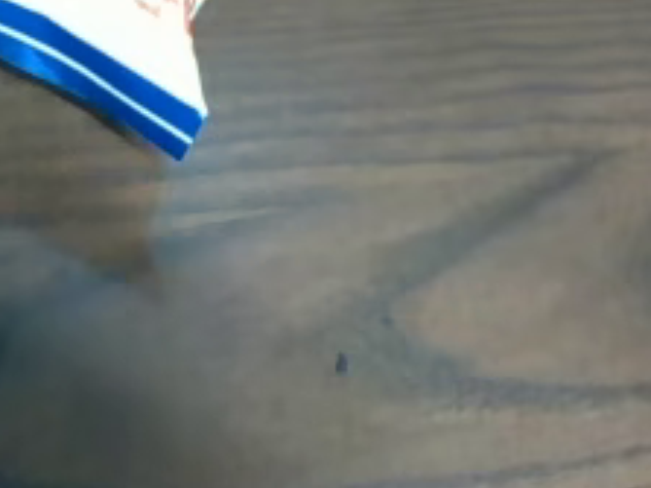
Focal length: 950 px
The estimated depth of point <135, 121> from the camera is 22.1 centimetres.
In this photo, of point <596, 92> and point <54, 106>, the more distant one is point <596, 92>.
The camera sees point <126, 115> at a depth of 22.2 centimetres.
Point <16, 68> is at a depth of 24.2 centimetres.
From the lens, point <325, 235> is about 25.1 centimetres away.
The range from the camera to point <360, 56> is 27.7 centimetres.
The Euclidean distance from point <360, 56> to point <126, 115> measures 8.3 centimetres.
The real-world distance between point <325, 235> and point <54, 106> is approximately 7.7 centimetres.
